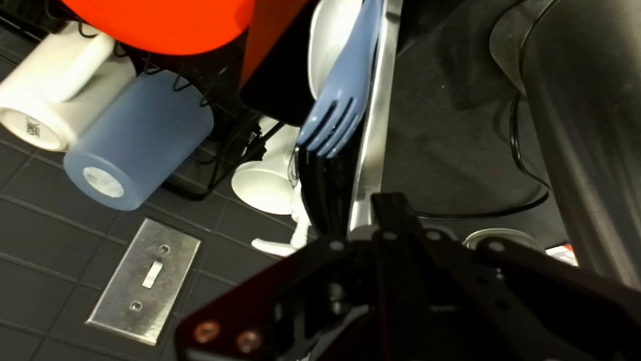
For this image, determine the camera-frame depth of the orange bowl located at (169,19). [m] About 0.278 metres.
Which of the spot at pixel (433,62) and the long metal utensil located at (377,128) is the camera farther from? The spot at pixel (433,62).
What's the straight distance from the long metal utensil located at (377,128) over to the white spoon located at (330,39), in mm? About 48 millimetres.
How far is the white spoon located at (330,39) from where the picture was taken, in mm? About 173 millimetres.
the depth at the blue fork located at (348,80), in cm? About 17.1 centimetres.
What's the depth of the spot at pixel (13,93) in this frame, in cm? About 30.3 centimetres.
